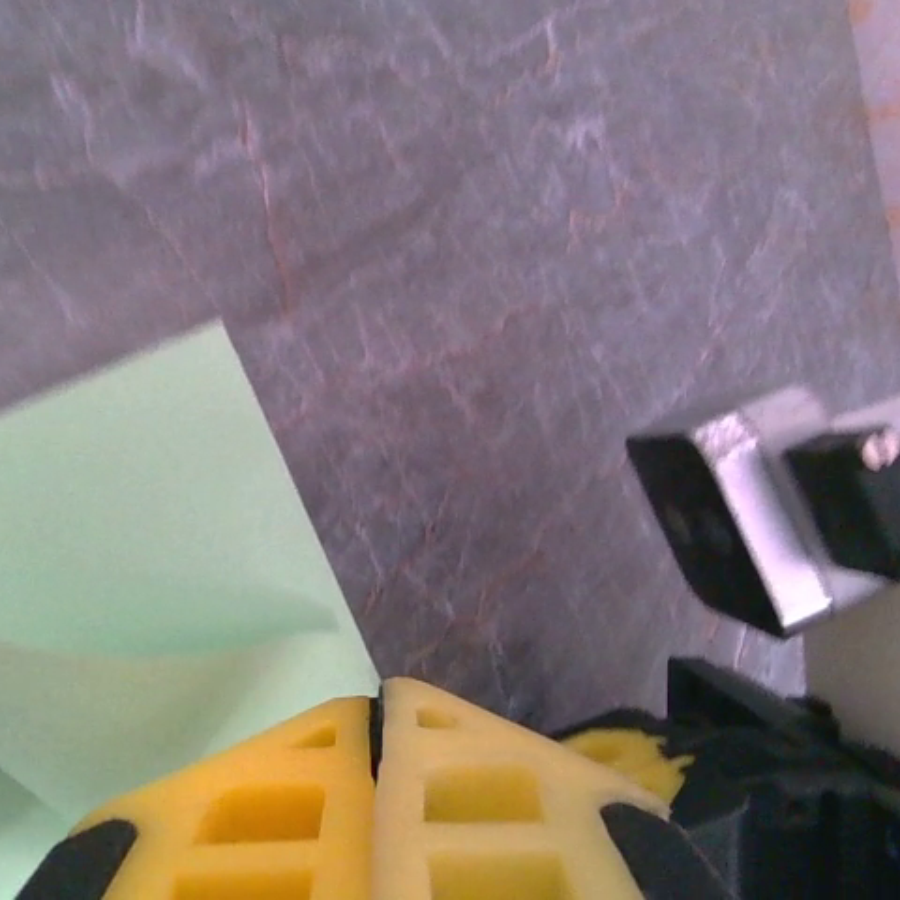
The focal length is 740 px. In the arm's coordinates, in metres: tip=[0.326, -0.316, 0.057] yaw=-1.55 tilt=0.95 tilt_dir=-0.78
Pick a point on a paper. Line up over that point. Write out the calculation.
Paper: at (55, 544)
Where the gripper would land: (225, 690)
Offset right in the picture ≈ -0.029 m
Offset up in the picture ≈ 0.024 m
Picture right, in the arm's axes = (cos(yaw), sin(yaw)) = (cos(-1.55), sin(-1.55)) = (0.021, -1.000)
Picture up, in the arm's axes = (-sin(yaw), cos(yaw)) = (1.000, 0.021)
Move = offset right · picture right + offset up · picture up = -0.029 · (0.021, -1.000) + 0.024 · (1.000, 0.021) = (0.023, 0.030) m
New position = tip + move = (0.326, -0.316) + (0.023, 0.030) = (0.349, -0.286) m
Distance to move = √(0.023² + 0.030²) = 0.038 m
Already lined up (within 0.02 m)? 0.038 ≥ 0.02, so no
